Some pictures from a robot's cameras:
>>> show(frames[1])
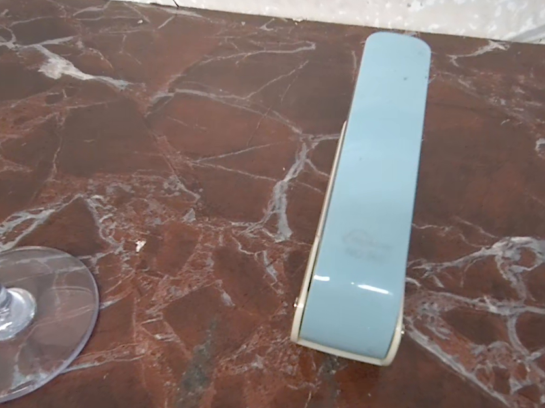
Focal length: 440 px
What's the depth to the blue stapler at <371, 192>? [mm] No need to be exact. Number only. 171
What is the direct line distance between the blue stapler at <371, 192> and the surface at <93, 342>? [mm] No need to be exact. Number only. 128
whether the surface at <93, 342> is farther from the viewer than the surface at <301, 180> no
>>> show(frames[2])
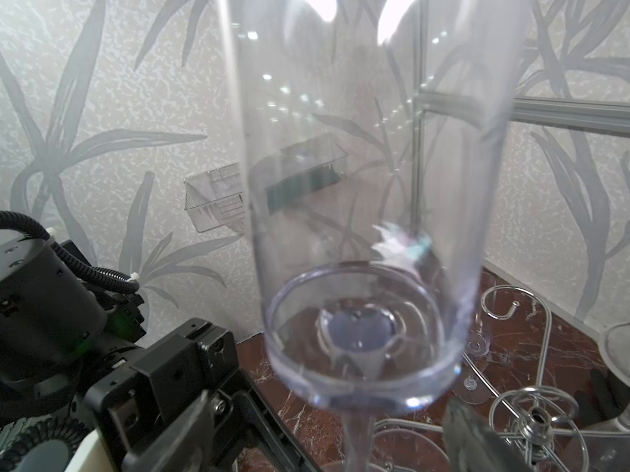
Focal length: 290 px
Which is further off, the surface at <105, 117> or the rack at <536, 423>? surface at <105, 117>
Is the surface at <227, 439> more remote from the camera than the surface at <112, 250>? no
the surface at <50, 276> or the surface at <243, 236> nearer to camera surface at <50, 276>
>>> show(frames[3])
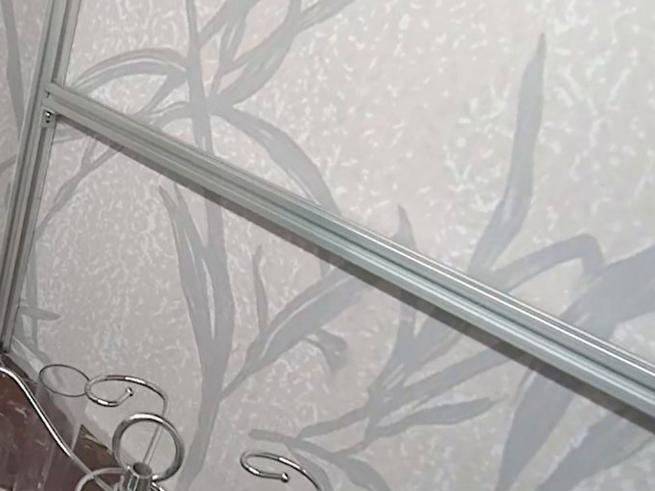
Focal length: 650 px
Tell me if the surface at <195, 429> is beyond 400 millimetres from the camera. yes
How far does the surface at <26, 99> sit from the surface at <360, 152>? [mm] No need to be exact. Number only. 481
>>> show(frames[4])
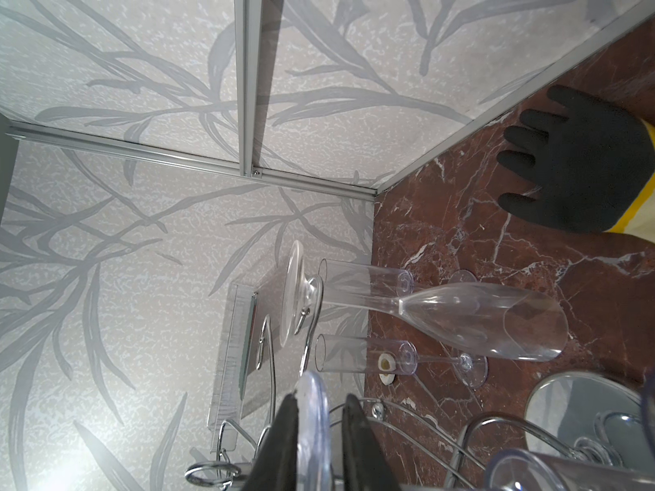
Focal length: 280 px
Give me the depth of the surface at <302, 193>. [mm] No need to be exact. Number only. 847
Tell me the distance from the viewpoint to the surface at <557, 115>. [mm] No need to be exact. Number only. 335
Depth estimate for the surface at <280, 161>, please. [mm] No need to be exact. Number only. 752
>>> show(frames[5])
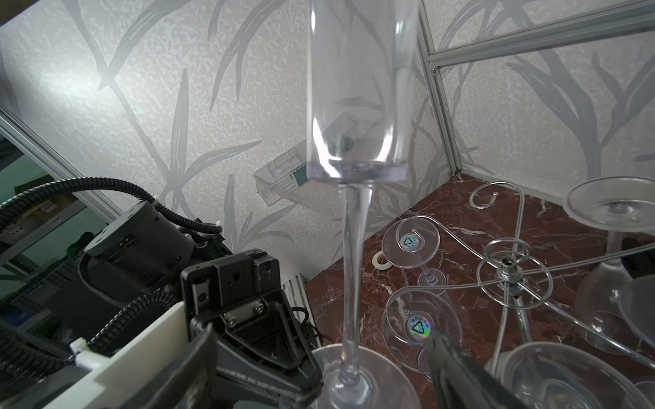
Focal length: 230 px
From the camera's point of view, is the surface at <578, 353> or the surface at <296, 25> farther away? surface at <296, 25>
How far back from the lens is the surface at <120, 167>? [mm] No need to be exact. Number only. 630
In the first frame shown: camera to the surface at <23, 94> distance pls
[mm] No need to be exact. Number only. 295
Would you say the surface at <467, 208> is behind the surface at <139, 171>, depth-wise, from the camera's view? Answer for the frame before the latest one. no
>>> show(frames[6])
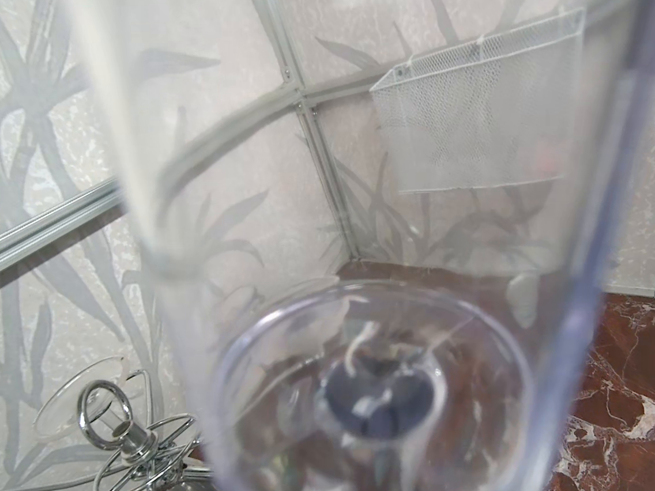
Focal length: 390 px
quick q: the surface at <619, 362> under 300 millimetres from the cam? no
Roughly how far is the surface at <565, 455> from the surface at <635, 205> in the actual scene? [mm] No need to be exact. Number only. 390
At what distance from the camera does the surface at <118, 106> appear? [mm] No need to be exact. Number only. 592
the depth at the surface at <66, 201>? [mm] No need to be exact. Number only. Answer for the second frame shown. 589
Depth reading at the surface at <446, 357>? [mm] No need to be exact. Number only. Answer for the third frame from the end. 485
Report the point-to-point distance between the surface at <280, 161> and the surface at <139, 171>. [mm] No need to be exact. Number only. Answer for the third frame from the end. 381
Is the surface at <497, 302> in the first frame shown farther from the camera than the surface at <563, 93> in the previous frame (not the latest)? no
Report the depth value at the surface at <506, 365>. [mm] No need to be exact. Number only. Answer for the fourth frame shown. 378
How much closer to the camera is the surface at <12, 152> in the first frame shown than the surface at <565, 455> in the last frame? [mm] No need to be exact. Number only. 155
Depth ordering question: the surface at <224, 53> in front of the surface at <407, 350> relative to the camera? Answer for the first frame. no
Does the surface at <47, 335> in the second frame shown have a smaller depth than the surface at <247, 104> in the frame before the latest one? yes
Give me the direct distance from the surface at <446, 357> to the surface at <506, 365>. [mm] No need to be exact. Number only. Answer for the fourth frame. 117
